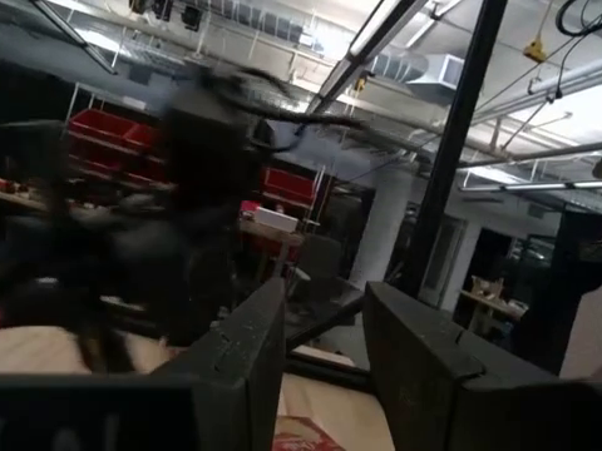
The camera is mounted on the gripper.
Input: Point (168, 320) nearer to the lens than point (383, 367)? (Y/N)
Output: N
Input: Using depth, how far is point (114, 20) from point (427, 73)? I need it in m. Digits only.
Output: 3.14
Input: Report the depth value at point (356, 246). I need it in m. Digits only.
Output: 5.14
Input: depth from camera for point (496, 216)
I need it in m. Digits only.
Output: 5.40
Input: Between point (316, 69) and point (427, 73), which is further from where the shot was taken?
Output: point (316, 69)
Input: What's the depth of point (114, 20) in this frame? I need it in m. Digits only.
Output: 4.07
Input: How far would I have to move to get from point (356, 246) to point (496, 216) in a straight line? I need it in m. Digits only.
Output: 1.93
